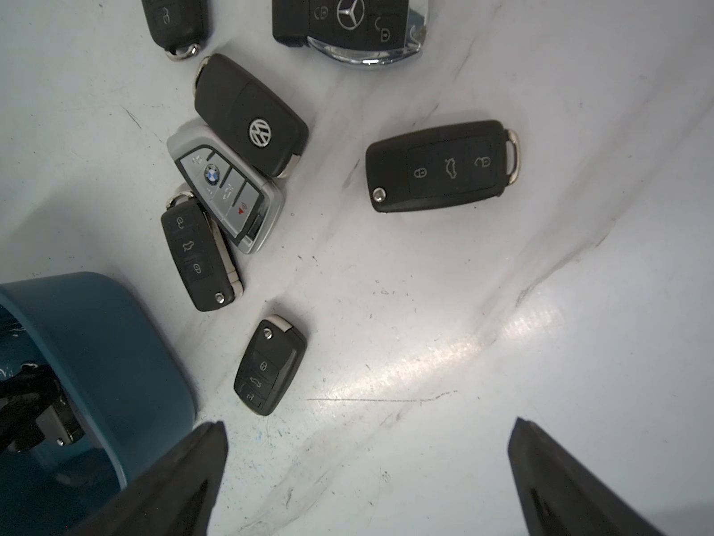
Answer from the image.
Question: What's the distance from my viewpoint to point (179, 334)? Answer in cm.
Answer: Roughly 22.5 cm.

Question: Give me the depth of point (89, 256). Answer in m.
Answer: Roughly 0.234 m.

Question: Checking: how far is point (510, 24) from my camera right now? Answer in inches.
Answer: Roughly 5.1 in.

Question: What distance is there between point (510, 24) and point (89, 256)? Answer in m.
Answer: Roughly 0.302 m.

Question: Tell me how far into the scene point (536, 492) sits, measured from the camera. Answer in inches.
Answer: Roughly 3.2 in.

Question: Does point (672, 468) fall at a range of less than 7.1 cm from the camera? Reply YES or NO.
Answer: NO.

